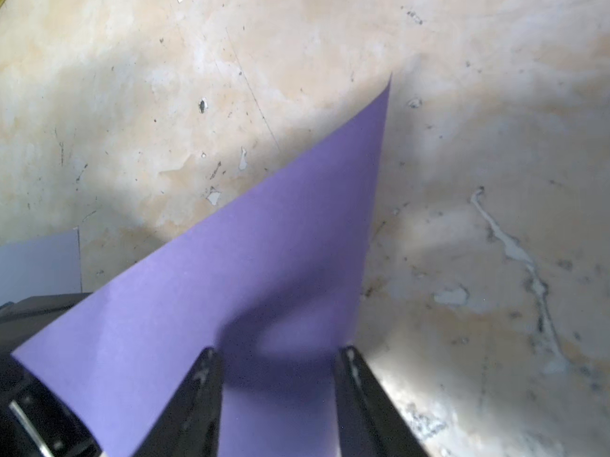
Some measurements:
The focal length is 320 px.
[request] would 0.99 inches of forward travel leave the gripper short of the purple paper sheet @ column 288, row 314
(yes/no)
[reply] no
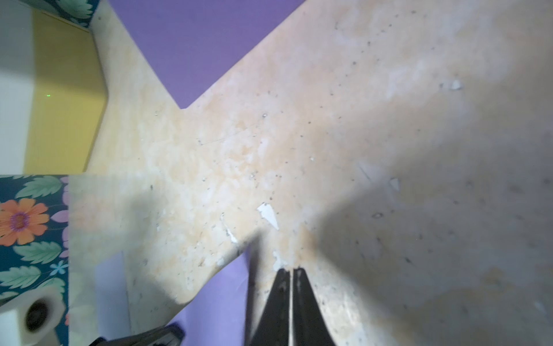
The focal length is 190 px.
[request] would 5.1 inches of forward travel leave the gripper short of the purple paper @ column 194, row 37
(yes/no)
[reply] no
